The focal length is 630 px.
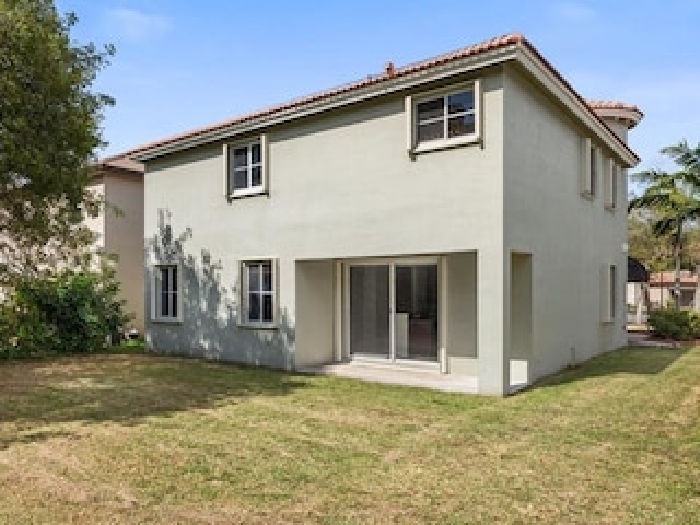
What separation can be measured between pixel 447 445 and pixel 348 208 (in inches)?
240

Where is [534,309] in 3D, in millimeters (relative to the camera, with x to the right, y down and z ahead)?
(3385, 936, 13184)

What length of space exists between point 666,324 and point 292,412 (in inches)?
699

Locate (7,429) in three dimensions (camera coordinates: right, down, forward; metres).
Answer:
(-4.54, 2.23, 7.51)

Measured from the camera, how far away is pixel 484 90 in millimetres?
11407

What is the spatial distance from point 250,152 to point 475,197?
18.3ft

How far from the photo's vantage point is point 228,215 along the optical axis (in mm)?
14841

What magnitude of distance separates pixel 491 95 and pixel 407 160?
1720 mm

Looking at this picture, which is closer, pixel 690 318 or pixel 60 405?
pixel 60 405

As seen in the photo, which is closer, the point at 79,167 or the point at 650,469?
the point at 650,469

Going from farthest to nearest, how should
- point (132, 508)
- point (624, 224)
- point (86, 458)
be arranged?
point (624, 224), point (86, 458), point (132, 508)

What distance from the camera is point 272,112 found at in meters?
13.5

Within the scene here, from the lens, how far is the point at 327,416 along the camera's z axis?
9096 mm

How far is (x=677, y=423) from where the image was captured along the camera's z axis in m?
9.51

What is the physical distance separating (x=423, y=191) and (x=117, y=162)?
15.0 m

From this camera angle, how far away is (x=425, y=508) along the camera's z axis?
5580mm

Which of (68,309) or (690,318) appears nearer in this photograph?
(68,309)

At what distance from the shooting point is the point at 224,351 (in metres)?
14.9

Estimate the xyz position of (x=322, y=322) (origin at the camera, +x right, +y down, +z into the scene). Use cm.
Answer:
(-71, 136, 1426)

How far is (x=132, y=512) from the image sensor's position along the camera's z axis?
501 cm

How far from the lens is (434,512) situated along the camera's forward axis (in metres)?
5.49

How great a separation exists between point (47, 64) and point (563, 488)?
30.5 feet

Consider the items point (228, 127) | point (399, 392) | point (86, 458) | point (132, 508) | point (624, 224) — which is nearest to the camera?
point (132, 508)
